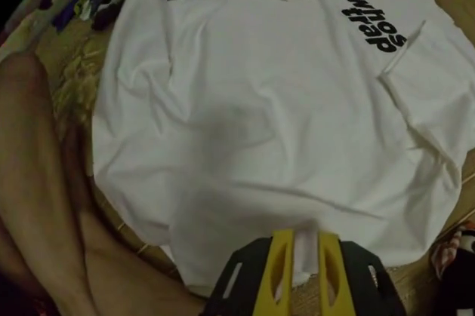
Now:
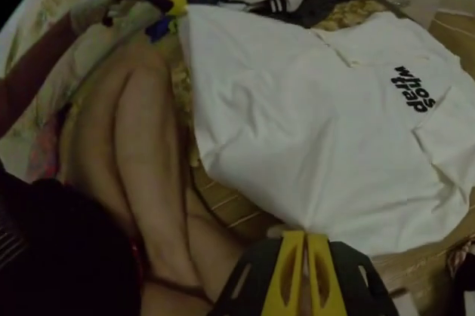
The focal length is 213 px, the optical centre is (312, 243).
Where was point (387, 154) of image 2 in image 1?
[342, 114]
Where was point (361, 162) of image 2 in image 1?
[304, 130]
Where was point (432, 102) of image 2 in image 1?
[402, 40]
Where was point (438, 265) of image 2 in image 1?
[421, 262]
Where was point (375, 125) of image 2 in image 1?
[322, 72]
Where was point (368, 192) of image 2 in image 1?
[318, 175]
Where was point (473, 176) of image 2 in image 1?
[465, 139]
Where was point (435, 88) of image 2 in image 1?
[404, 23]
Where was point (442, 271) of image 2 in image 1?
[424, 271]
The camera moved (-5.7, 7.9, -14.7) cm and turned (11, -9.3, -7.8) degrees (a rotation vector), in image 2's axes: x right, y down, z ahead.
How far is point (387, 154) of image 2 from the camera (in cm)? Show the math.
Match in image 1: (342, 114)
Lens distortion: too large to triangulate
Depth by eye: about 46.9 cm
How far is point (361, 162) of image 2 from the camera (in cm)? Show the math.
Match in image 1: (304, 130)
Lens distortion: too large to triangulate
Depth by eye: about 47.1 cm
